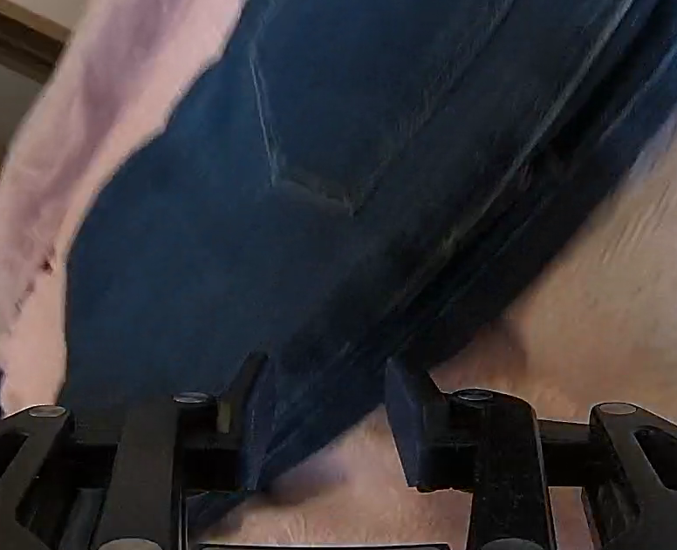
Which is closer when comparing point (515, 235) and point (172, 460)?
point (172, 460)

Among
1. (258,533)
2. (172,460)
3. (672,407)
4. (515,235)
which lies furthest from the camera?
(258,533)

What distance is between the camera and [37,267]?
933 millimetres

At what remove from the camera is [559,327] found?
0.538 feet

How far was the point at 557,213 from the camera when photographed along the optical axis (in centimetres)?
16.9

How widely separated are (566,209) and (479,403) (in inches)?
3.42

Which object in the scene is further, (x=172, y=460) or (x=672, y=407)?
(x=672, y=407)

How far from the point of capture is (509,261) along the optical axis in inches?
6.99

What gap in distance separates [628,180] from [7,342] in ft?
3.348

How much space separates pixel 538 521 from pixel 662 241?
99 mm

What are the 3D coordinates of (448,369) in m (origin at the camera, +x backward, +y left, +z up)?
(-0.189, -0.032, -0.028)

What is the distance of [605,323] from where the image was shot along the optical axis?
0.498 feet

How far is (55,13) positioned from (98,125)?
1.680m

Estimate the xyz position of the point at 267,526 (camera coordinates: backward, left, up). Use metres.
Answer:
(-0.221, 0.025, -0.090)

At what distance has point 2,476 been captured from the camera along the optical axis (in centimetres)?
7.5

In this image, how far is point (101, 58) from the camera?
0.790m

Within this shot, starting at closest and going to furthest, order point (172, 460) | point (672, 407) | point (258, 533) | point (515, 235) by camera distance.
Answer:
point (172, 460) < point (672, 407) < point (515, 235) < point (258, 533)

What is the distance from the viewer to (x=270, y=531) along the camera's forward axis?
0.719ft

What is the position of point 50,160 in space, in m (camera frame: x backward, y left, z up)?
(-0.863, 0.413, 0.158)

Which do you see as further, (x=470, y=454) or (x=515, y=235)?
(x=515, y=235)

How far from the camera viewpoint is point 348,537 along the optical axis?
0.194 meters

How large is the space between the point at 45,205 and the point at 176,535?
0.934 metres

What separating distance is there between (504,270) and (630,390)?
51mm
